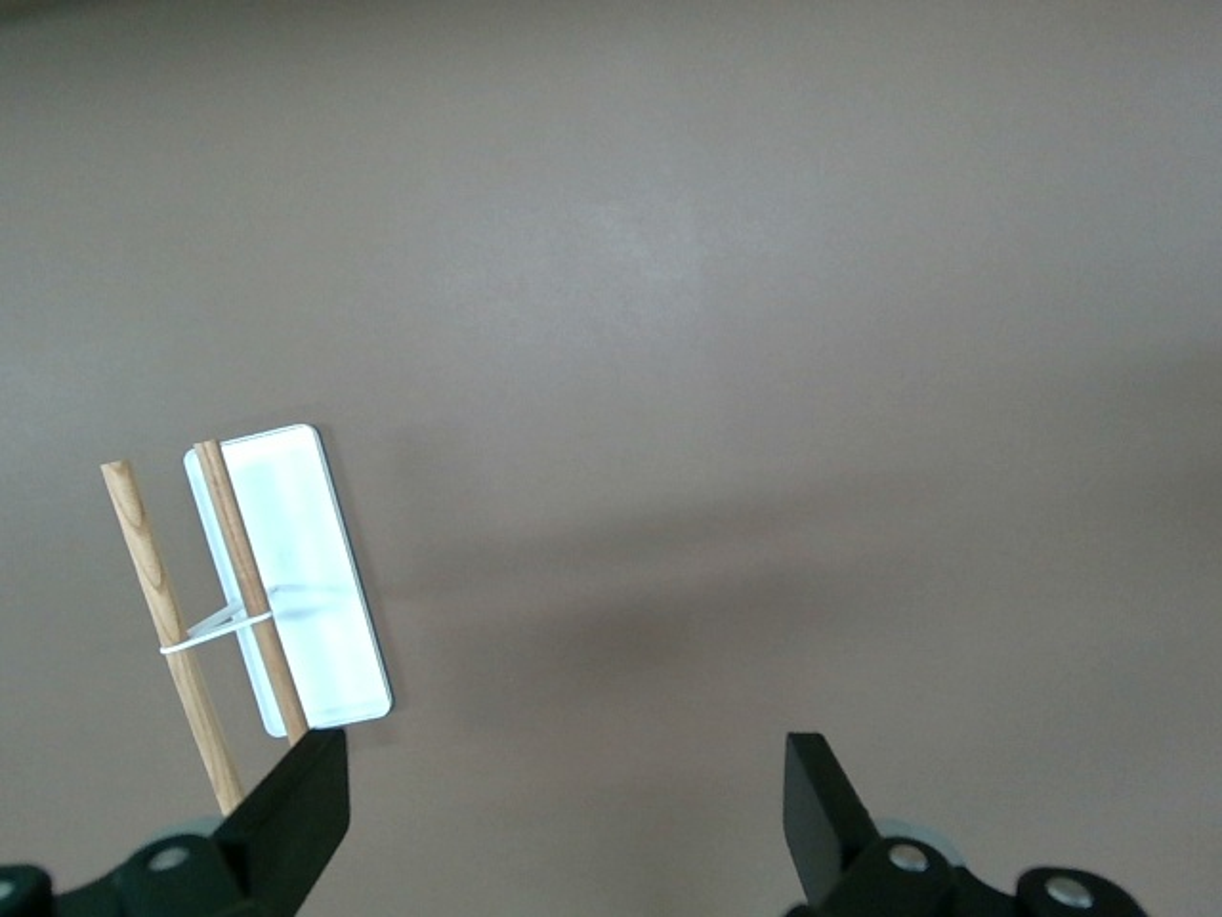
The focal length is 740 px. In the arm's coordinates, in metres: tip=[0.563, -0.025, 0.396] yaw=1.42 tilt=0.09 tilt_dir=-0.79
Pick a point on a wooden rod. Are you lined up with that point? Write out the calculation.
Wooden rod: at (121, 482)
Spot straight below the gripper: (631, 465)
Gap right in the image ≈ -0.301 m
Gap up in the image ≈ 0.015 m, after correcting for the viewing angle (in raw pixels, the point is below the landing spot)
Image right, in the arm's axes = (cos(yaw), sin(yaw)) = (cos(1.42), sin(1.42)) = (0.150, 0.989)
Image up, in the arm's axes = (-sin(yaw), cos(yaw)) = (-0.989, 0.150)
Move = gap right · image right + gap up · image up = -0.301 · (0.150, 0.989) + 0.015 · (-0.989, 0.150) = (-0.060, -0.295) m
New position = tip + move = (0.563, -0.025) + (-0.060, -0.295) = (0.503, -0.320) m
Length of the move = √((-0.060)² + (-0.295)²) = 0.301 m
Lined up (within 0.02 m)? 0.301 ≥ 0.02, so no
